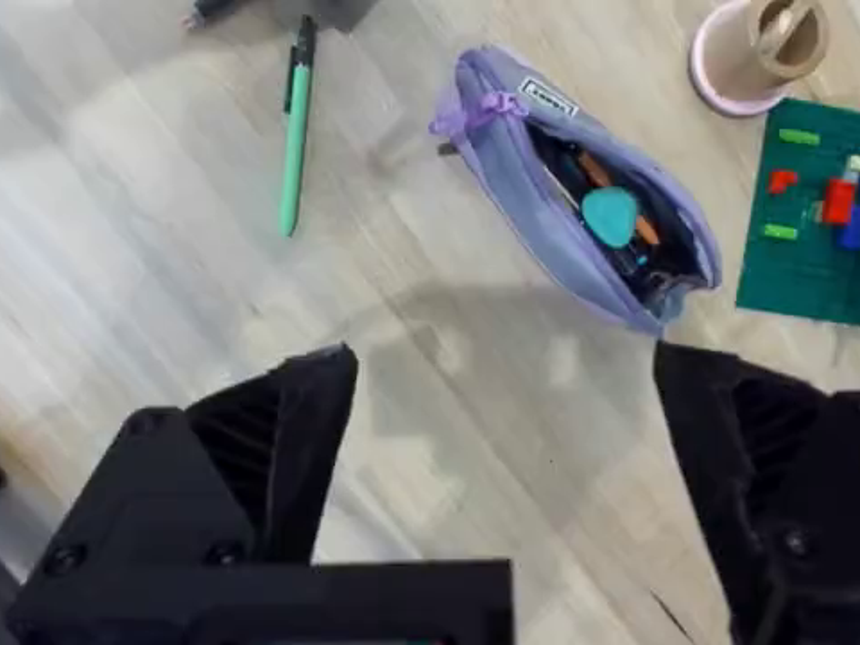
**Is the breadth of the bag at (586, 196) smaller than 3.5 centimetres?**
No.

**Looking at this picture, how long is the bag at (586, 196)? No need to be exact. Write numbers in words.**
Twenty-one centimetres.

**Estimate the real-world distance between the bag at (586, 196) and the green toy-brick plate at (817, 280). No need to be exact. Write numbers in words.**
Twenty centimetres.

**If I'm looking through this camera, how far away is the green toy-brick plate at (817, 280)? No need to be exact. Write numbers in words.**
Fifty centimetres.

